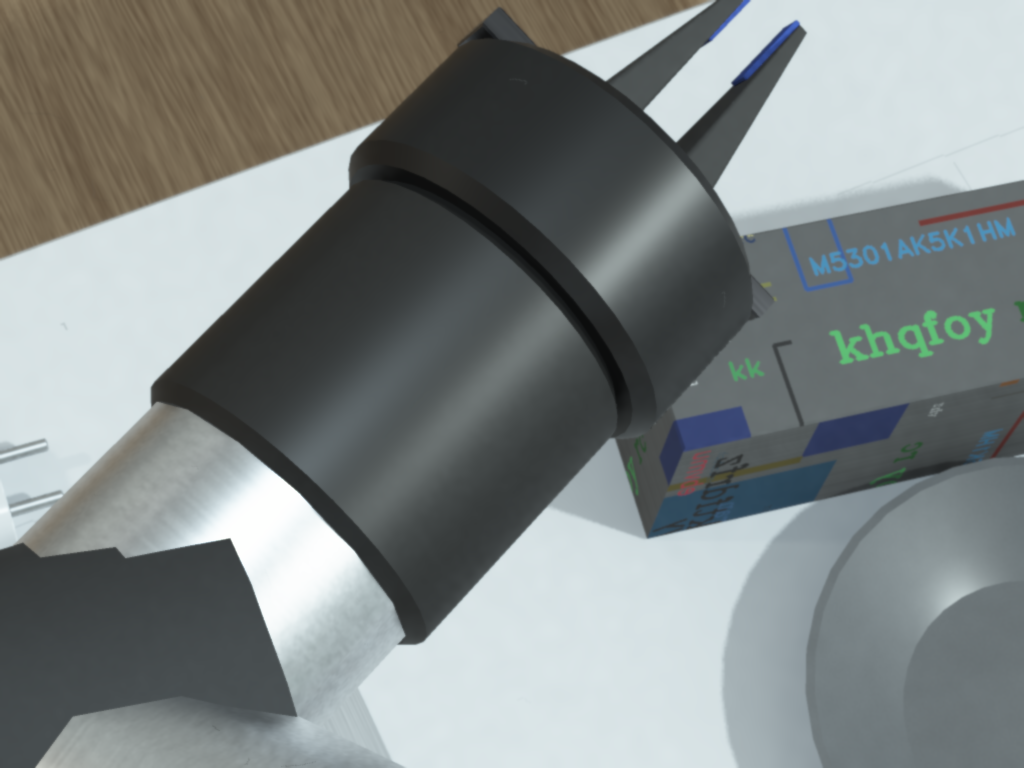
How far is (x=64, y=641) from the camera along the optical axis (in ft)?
1.391

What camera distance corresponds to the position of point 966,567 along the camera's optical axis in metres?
0.797

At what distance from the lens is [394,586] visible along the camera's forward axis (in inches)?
17.87

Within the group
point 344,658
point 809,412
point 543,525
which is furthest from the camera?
point 543,525

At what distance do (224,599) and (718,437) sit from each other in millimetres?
326

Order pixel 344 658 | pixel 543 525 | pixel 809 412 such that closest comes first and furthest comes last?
pixel 344 658
pixel 809 412
pixel 543 525

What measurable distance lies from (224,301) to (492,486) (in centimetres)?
37.3

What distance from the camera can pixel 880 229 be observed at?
77.3cm

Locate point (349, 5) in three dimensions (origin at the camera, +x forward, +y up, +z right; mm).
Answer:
(1849, 292, -125)

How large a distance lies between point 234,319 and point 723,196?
1.359 feet

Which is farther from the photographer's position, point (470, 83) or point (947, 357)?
point (947, 357)

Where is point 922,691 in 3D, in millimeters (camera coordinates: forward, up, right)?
(780, -100, 134)

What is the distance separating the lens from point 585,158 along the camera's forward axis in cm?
46.5

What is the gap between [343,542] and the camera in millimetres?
448

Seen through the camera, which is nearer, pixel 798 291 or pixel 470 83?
pixel 470 83

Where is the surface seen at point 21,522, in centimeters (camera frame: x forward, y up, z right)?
(77.7, -4.5, -15.9)

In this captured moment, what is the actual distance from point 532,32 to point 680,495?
44.55 inches

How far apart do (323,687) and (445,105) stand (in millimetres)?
117

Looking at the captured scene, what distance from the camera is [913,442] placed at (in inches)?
30.80

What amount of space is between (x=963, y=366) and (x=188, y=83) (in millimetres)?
1139

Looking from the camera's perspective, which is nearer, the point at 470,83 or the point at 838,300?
the point at 470,83

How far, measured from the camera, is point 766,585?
79.5cm

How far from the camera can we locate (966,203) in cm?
78.0
